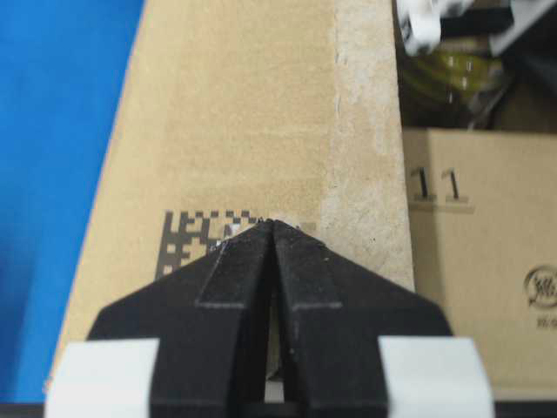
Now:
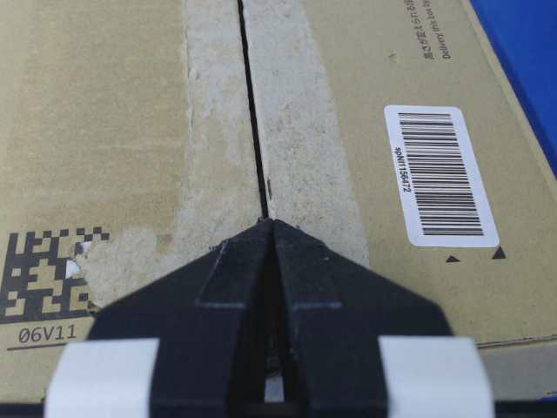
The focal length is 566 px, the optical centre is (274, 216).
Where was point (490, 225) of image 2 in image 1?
out of view
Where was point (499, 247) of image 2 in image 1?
out of view
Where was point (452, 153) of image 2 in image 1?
out of view
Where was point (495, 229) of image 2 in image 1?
out of view
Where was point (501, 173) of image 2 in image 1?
out of view
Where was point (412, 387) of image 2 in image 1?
on the gripper
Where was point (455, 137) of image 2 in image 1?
out of view
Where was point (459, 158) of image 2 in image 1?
out of view
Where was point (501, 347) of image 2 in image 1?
out of view
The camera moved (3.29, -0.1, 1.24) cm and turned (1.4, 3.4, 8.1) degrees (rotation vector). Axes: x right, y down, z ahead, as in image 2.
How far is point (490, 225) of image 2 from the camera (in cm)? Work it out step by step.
Match in image 1: out of view, so can't triangulate
Estimated depth ≈ 17.4 cm
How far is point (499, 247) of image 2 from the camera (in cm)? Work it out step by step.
Match in image 1: out of view, so can't triangulate
Estimated depth ≈ 17.0 cm
